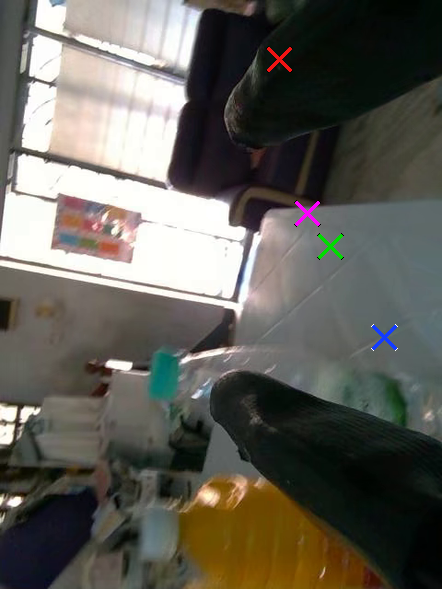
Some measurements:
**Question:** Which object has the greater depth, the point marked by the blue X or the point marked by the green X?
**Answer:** The point marked by the green X.

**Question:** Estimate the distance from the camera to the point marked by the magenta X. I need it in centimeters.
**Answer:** 54.4 centimeters.

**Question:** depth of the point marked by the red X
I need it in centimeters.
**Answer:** 7.0 centimeters.

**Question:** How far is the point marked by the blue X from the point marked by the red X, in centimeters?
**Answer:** 30.7 centimeters.

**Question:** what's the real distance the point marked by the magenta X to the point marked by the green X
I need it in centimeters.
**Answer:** 10.5 centimeters.

